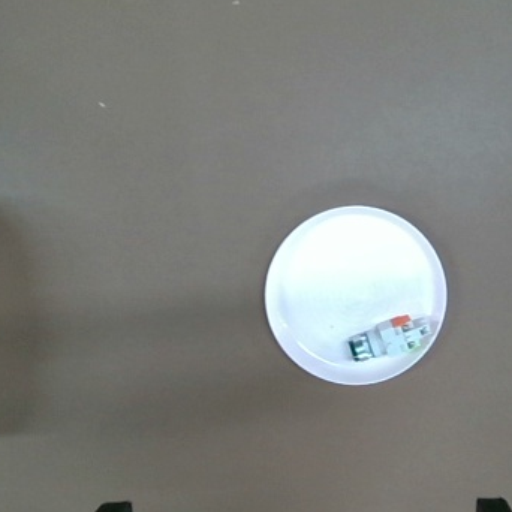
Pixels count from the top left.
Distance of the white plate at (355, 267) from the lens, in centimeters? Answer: 60.0
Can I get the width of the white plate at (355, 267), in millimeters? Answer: 187
